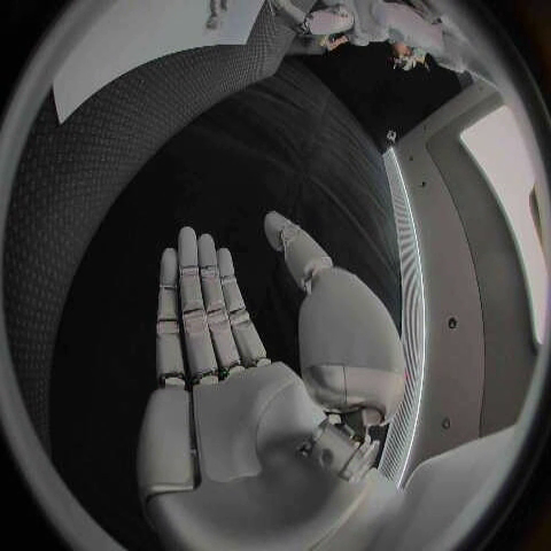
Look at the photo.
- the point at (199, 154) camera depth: 9 inches
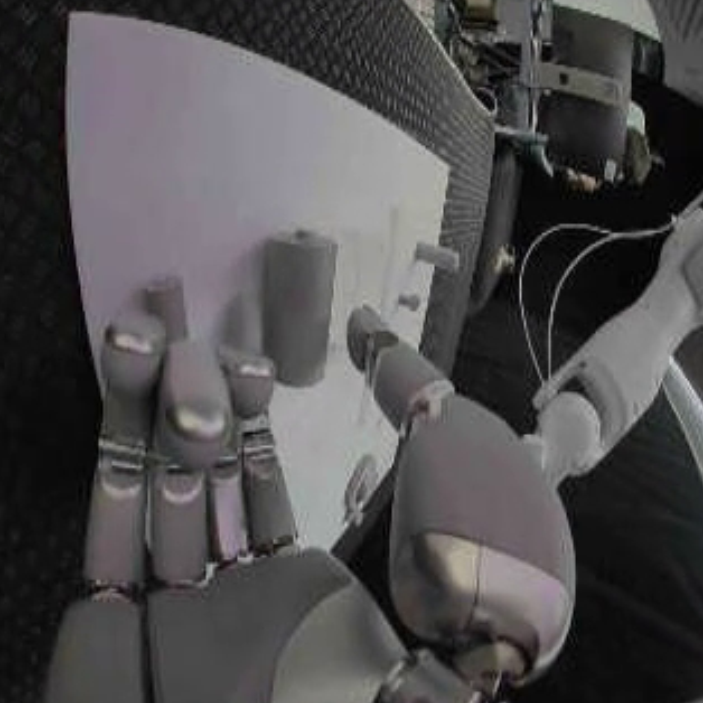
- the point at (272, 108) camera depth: 5 inches
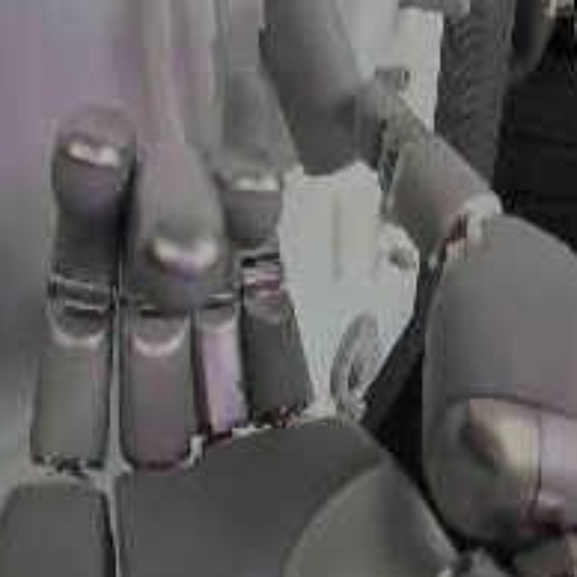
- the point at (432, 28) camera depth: 11 inches
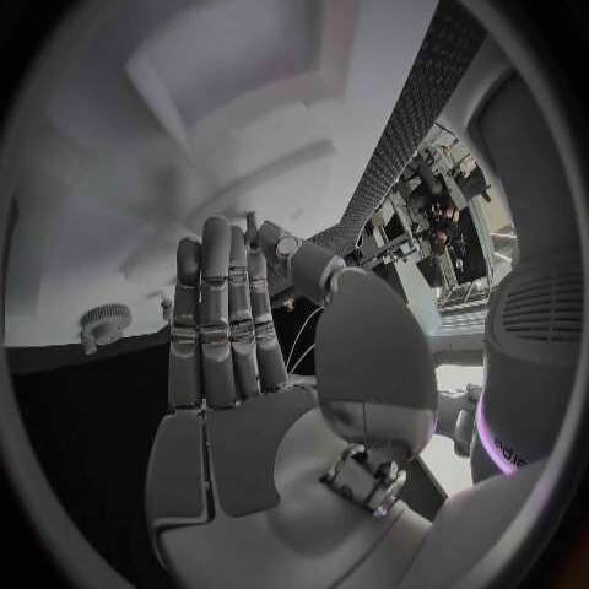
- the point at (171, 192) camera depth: 3 inches
